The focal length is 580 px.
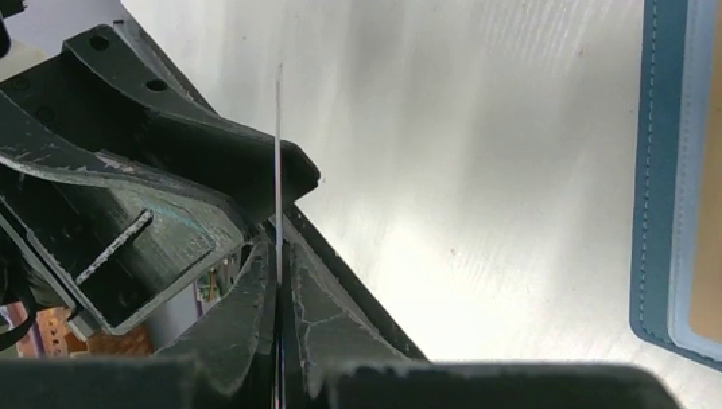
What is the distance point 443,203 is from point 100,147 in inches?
5.36

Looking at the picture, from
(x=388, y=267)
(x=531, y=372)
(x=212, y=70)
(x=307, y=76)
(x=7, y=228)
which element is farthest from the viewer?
(x=212, y=70)

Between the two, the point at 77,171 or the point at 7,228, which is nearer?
the point at 77,171

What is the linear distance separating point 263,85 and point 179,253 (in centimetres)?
21.0

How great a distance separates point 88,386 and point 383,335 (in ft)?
0.894

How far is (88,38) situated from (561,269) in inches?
7.47

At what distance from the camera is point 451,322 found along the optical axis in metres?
0.252

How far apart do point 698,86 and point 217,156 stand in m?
0.131

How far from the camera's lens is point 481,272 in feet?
0.759

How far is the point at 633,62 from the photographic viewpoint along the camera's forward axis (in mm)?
167

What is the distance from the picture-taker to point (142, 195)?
161 millimetres

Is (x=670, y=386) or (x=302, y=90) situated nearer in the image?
(x=670, y=386)

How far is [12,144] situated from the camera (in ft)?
0.571

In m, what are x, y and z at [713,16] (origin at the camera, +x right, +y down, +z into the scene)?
(0.079, -0.043, 0.142)

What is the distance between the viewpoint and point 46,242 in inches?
7.23

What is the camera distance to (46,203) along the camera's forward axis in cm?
18.7

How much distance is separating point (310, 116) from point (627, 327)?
188mm

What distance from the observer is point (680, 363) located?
0.174m

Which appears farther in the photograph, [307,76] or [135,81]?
[307,76]

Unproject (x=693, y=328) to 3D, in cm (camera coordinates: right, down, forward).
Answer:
(8.3, 3.2, 16.0)

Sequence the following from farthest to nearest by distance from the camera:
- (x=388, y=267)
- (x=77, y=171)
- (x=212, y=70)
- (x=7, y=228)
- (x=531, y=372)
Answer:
(x=212, y=70)
(x=388, y=267)
(x=7, y=228)
(x=77, y=171)
(x=531, y=372)

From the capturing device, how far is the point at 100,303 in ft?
0.609

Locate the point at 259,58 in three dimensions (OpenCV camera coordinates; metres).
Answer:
(-0.064, -0.091, 0.355)
